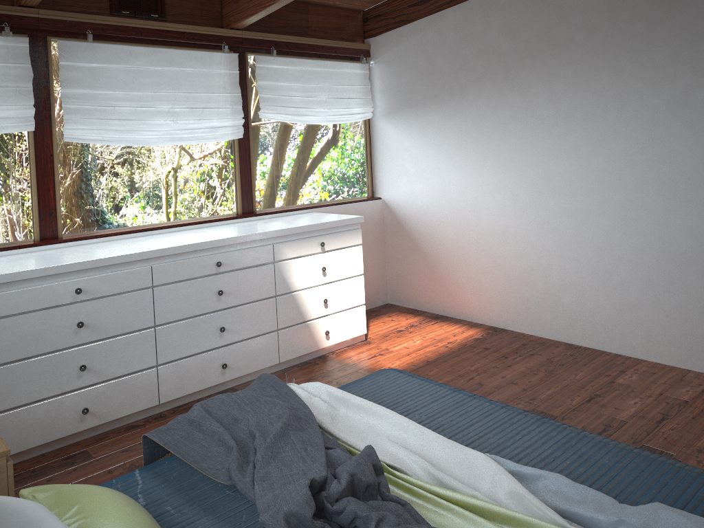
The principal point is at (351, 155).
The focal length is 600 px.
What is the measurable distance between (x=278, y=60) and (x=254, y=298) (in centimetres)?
184

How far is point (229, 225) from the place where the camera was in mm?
4056

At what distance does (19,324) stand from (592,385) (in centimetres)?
293

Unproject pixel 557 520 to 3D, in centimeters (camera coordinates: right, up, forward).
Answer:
(53, -95, 155)

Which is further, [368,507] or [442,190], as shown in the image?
[442,190]

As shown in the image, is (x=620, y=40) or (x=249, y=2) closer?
(x=620, y=40)

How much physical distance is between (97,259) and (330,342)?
1.67m

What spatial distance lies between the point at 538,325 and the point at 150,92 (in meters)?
3.03

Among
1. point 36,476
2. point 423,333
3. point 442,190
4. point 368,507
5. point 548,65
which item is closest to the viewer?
point 368,507

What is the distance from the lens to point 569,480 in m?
1.72

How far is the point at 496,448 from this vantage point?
2.08 m

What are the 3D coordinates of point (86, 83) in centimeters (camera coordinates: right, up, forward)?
(-159, 43, 359)

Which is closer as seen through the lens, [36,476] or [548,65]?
[36,476]

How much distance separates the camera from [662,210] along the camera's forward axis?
350 centimetres

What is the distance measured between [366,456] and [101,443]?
1854mm

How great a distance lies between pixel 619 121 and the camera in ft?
12.0

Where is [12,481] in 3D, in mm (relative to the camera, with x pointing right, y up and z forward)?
(-1026, -985, 1811)

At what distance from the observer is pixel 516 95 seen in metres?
4.18

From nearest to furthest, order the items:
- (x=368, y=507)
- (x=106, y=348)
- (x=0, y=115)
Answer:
(x=368, y=507), (x=106, y=348), (x=0, y=115)

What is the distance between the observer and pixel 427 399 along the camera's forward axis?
251 cm

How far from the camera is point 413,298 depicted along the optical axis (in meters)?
4.98

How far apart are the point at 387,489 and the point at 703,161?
265cm

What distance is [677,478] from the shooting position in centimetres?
185
